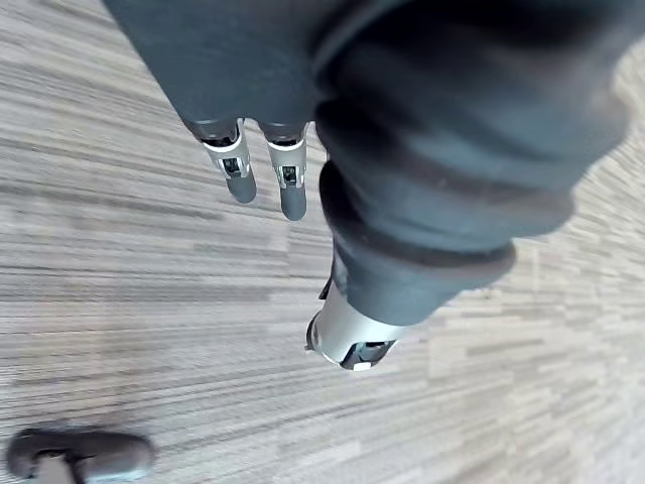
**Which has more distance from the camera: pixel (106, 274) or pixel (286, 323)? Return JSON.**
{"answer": "pixel (286, 323)"}

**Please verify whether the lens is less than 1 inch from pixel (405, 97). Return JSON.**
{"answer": false}

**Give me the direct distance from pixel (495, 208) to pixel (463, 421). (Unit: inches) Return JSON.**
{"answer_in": 41.8}

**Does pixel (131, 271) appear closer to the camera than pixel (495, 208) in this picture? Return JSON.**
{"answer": false}

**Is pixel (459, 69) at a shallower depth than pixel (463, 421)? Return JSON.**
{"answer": true}

